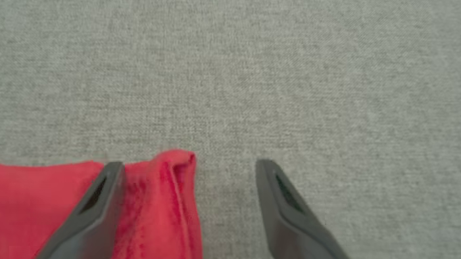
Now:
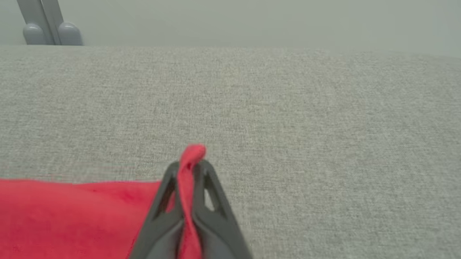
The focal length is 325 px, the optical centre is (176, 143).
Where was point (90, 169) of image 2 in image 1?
[8, 124]
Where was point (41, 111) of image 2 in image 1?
out of view
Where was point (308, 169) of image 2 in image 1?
[342, 112]
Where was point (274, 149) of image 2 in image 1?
[291, 82]
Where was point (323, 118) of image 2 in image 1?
[356, 33]
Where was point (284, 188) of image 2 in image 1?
[310, 143]
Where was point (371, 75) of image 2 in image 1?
out of view
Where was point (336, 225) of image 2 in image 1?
[388, 198]
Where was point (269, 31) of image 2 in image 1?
out of view
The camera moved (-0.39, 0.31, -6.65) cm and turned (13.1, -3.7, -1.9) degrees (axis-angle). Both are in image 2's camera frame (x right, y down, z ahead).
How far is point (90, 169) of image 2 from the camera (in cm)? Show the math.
Match in image 1: (8, 124)
Lens distortion: small
Corrected for the turn = (8, 124) rotated by (-13.1, 3.7, 1.9) degrees = (32, 193)
Shift in x = 32 − 90 = -58 px
Pixels from centre = 32 − 176 = -144 px
Depth = (focal length × move right − pixels from centre × move ahead) / shift = (325 × (-0.39) − (-144) × (-6.65)) / (-58) = (-126.75 − 957.6) / (-58) = -1084.35 / (-58) = 18.7 cm
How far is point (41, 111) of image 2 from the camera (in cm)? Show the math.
Match in image 1: out of view, so can't triangulate
Depth by eye ≈ 22.4 cm
